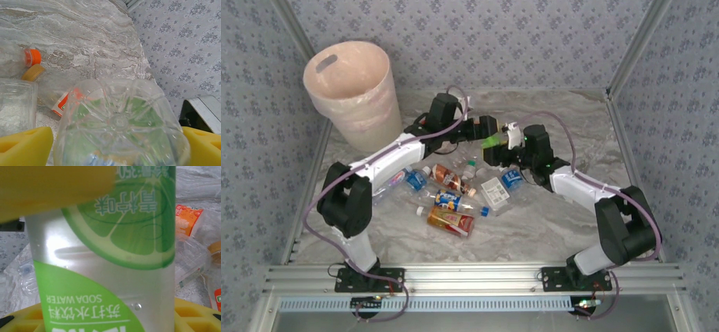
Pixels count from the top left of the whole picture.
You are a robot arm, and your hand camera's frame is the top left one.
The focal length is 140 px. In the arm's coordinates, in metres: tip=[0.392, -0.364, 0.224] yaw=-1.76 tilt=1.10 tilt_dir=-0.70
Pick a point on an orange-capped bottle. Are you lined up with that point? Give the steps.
Orange-capped bottle: pixel (20, 62)
Going straight down, the gripper lands at: (31, 141)
Error right in the image: about -0.053 m
Error up in the image: about 0.116 m
Image right, in the arm's axes = (cos(yaw), sin(yaw)) = (cos(-1.76), sin(-1.76)) = (-0.188, -0.982)
Image up, in the arm's axes = (-sin(yaw), cos(yaw)) = (0.982, -0.188)
Move = error right * image right + error up * image up = -0.053 * (-0.188, -0.982) + 0.116 * (0.982, -0.188) = (0.124, 0.030) m
New position = tip + move = (0.392, -0.364) + (0.124, 0.030) = (0.516, -0.334) m
Distance to move = sqrt(0.124^2 + 0.030^2) = 0.128 m
Lined up (within 0.02 m)? 0.128 >= 0.02, so no
